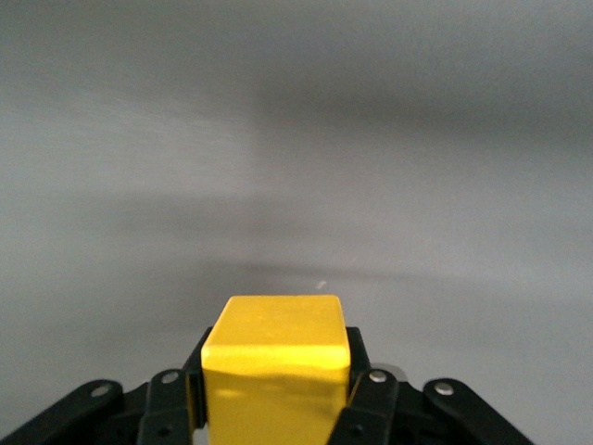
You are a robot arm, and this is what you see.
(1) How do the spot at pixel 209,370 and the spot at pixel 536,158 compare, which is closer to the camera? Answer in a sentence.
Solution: In the depth comparison of the spot at pixel 209,370 and the spot at pixel 536,158, the closer one is the spot at pixel 209,370.
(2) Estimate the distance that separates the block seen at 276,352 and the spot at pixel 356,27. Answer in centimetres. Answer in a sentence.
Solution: The distance from the block seen at 276,352 to the spot at pixel 356,27 is 22.7 cm.
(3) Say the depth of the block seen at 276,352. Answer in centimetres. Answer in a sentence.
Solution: From where the picture was taken, the block seen at 276,352 is about 11.4 cm away.
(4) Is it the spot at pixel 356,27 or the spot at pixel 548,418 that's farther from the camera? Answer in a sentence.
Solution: Of the spot at pixel 356,27 and the spot at pixel 548,418, the one with the larger depth is the spot at pixel 548,418.
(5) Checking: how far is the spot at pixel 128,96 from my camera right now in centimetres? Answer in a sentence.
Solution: The spot at pixel 128,96 lies at roughly 26.1 cm from the camera.
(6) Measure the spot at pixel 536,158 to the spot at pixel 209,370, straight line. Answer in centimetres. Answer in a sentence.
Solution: From the spot at pixel 536,158 to the spot at pixel 209,370 it is 26.5 cm.
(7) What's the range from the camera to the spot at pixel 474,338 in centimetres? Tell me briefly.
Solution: The depth of the spot at pixel 474,338 is 28.5 cm.
